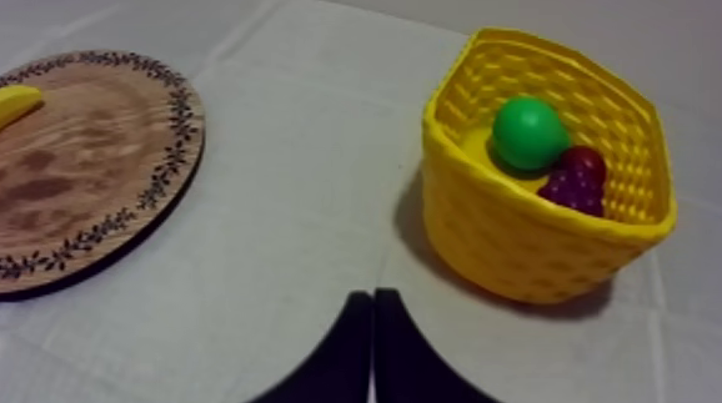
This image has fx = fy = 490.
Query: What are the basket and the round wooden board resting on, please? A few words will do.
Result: A white tablecloth
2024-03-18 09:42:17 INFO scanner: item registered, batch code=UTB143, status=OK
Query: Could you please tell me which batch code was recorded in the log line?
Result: The batch code recorded is UTB143.
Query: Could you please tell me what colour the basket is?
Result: The basket is yellow.
Query: Now find how far the small red fruit near (x=588, y=159) is from the round green fruit near (x=529, y=134). In cm, please. Round it.
Result: Approximately 6 centimeters.
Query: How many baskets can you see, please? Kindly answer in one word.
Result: One
